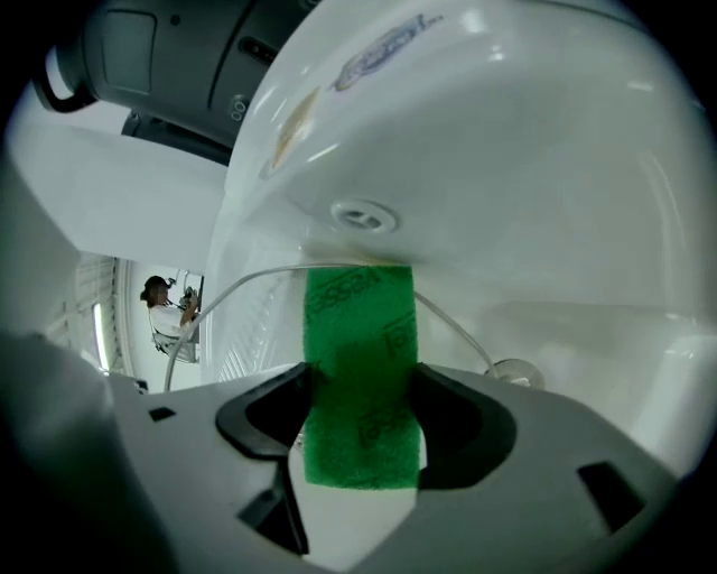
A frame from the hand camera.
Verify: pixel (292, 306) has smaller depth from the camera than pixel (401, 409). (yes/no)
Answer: No
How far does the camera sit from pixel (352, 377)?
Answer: 92 millimeters
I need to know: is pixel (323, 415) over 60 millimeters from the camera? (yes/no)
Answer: Yes
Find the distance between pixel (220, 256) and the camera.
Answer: 238 millimeters
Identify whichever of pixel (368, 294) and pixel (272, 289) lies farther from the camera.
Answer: Pixel (272, 289)
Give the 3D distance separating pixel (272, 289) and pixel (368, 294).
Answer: 126 millimeters
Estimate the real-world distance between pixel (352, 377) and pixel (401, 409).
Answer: 37 millimeters
